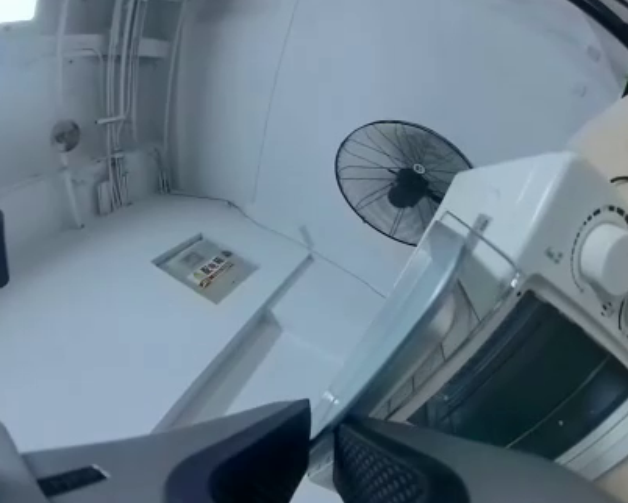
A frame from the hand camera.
[INFO] deeper of the standing fan at column 400, row 178 and the spot at column 128, row 188: the spot at column 128, row 188
[INFO] the spot at column 280, row 75 depth from viewpoint: 149 centimetres
[INFO] the spot at column 358, row 75 range from camera: 133 centimetres
